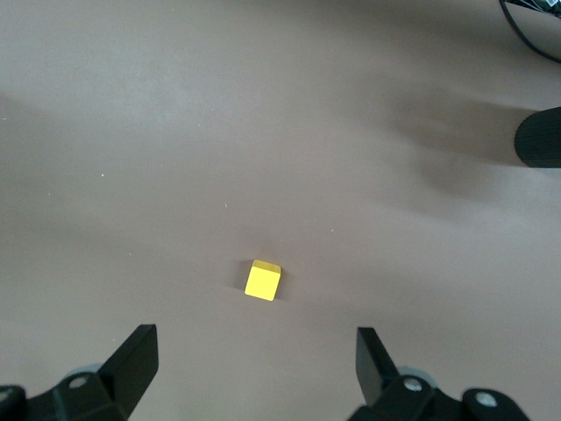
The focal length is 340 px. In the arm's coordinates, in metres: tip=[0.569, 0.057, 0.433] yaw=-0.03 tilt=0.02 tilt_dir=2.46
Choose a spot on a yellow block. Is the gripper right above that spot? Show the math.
Yellow block: pixel (264, 278)
Spot straight below the gripper: (278, 219)
Gap right in the image ~ -0.024 m
Gap up in the image ~ -0.094 m
Image right, in the arm's axes = (cos(yaw), sin(yaw)) = (cos(-0.03), sin(-0.03)) = (1.000, -0.030)
Image up, in the arm's axes = (-sin(yaw), cos(yaw)) = (0.030, 1.000)
Move = gap right * image right + gap up * image up = -0.024 * (1.000, -0.030) + (-0.094) * (0.030, 1.000) = (-0.027, -0.093) m
Goal = tip + move = (0.569, 0.057) + (-0.027, -0.093) = (0.542, -0.036) m
Distance to move = sqrt((-0.027)**2 + (-0.093)**2) = 0.097 m
Lined up (within 0.02 m)? 0.097 >= 0.02, so no
